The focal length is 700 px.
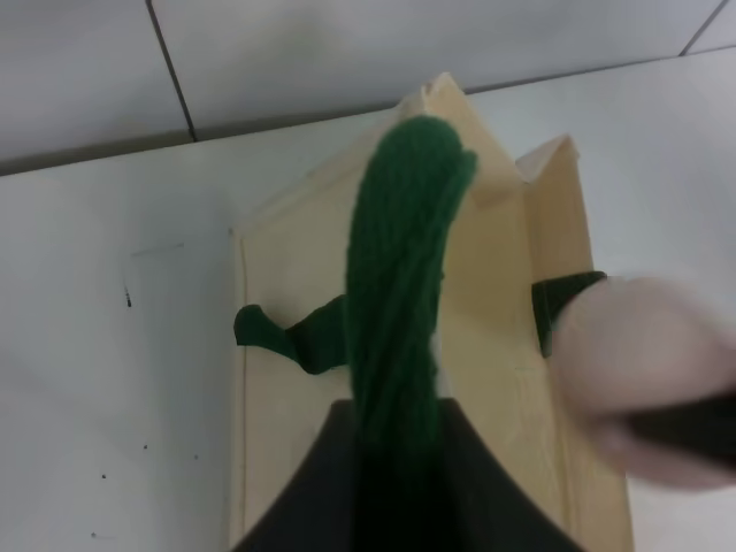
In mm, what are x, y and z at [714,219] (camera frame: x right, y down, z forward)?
(265, -48, 549)

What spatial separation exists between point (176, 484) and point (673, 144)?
1.486 feet

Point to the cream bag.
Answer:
(288, 431)

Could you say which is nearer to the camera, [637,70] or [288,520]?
[288,520]

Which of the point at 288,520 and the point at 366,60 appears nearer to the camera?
the point at 288,520

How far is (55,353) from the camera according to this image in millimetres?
474

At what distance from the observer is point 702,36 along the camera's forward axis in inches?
23.08

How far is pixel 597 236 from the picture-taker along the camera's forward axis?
0.534m

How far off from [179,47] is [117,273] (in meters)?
0.163

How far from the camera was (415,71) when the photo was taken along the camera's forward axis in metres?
0.565

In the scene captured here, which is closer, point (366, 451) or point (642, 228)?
point (366, 451)

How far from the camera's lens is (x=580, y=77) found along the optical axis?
0.570 metres

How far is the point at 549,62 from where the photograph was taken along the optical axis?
1.914 ft

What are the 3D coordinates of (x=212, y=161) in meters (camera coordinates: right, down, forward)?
(-0.121, -0.088, 0.521)

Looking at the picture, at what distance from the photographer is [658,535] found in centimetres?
47.2

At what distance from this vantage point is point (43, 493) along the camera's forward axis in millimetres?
451

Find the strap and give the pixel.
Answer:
[404, 277]

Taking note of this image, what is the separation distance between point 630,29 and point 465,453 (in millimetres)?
550

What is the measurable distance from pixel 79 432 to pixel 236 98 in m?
0.274
